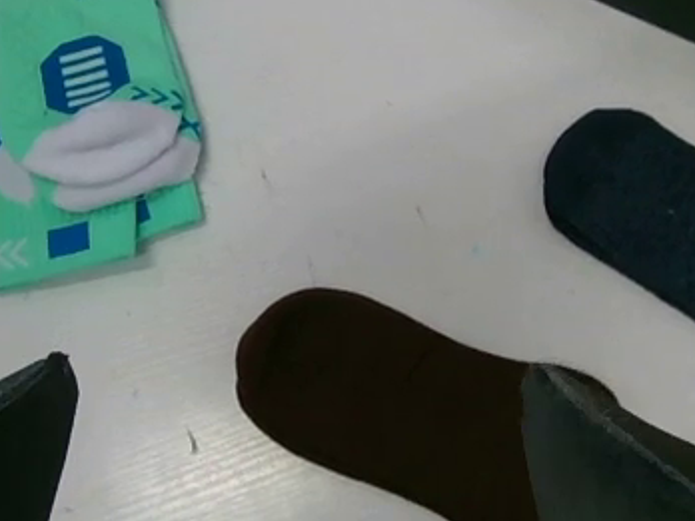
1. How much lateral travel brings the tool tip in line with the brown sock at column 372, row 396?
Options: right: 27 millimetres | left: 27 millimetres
right: 27 millimetres
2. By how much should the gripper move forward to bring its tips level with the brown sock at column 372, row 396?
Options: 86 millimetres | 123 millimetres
123 millimetres
